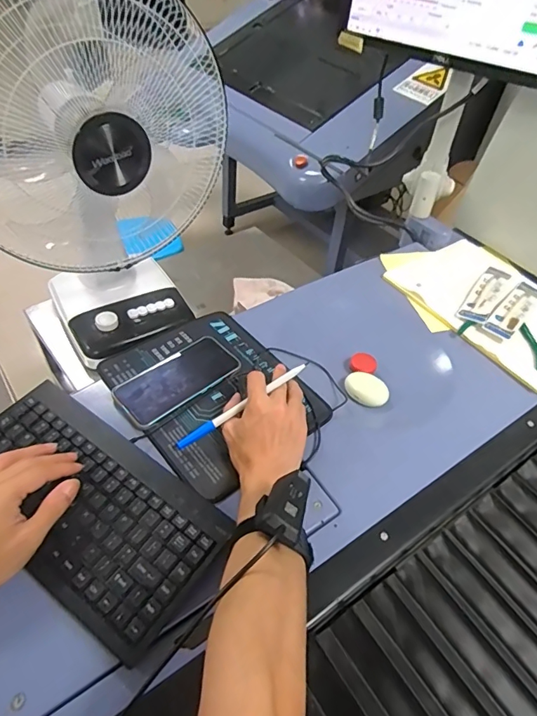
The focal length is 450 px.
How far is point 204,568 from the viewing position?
420 mm

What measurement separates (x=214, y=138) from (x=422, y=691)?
2.884 feet

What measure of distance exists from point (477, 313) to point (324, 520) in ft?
1.420

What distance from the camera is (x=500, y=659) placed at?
0.421 m

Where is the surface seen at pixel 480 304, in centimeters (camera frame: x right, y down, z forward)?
(34.3, -8.6, 73.1)

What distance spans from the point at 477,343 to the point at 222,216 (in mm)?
1912

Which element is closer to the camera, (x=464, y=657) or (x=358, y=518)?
(x=464, y=657)

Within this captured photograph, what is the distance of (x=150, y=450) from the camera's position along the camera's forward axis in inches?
20.48

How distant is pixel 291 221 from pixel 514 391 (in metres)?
2.130

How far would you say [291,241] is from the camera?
2625mm

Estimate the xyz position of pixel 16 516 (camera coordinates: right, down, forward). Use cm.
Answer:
(-22.2, 13.9, 39.9)

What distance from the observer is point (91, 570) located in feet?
1.356

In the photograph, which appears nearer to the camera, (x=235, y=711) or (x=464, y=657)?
(x=235, y=711)

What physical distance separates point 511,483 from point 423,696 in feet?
0.855

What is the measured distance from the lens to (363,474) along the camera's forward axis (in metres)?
0.531

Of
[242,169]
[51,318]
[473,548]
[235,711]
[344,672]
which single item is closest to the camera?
[235,711]

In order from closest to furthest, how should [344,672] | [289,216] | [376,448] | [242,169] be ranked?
[344,672] → [376,448] → [242,169] → [289,216]

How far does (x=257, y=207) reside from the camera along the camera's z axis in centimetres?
246.8

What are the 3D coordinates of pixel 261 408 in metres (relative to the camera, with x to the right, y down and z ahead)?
(-0.008, 0.055, 0.491)

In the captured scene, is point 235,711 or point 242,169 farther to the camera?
point 242,169

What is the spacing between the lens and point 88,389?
585mm

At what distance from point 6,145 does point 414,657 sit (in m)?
0.842

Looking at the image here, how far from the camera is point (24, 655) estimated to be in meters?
0.380
